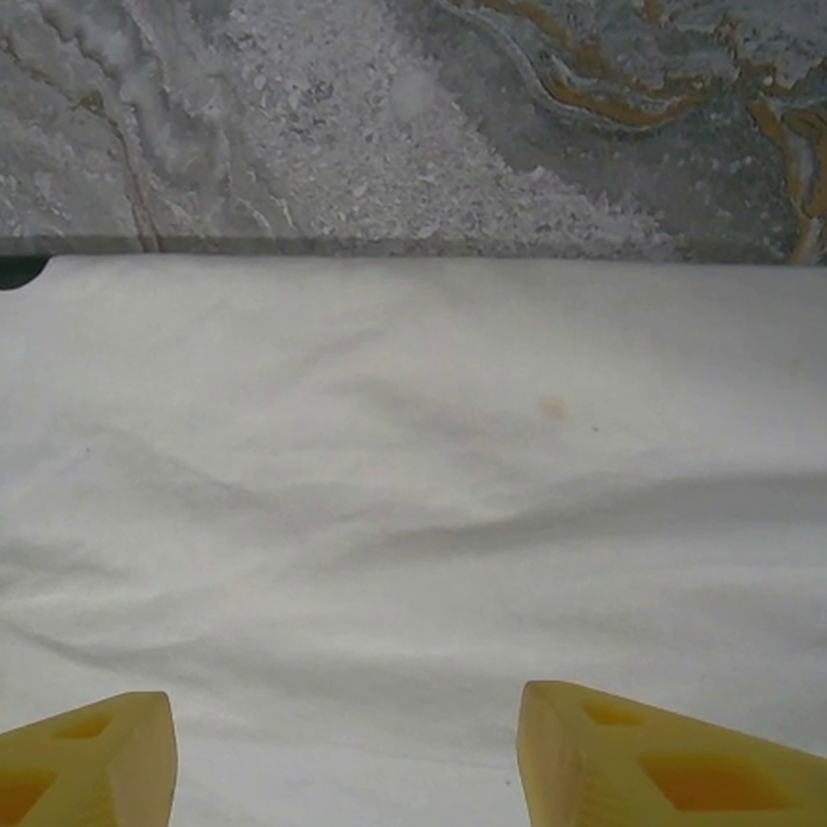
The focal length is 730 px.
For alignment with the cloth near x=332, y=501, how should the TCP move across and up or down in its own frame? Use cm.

left: 0.2, down: 3.0

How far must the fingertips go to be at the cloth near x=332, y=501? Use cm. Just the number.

11.5

